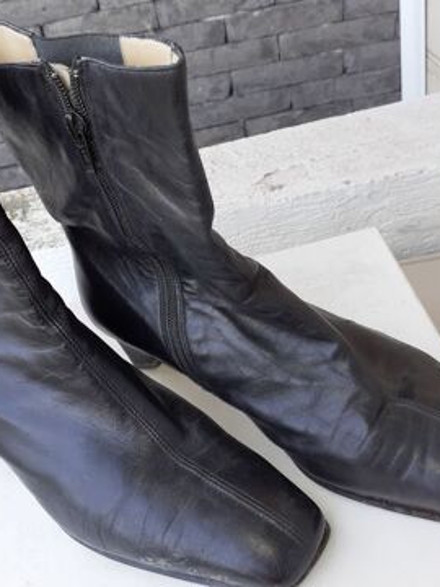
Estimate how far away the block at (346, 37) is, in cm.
109.9
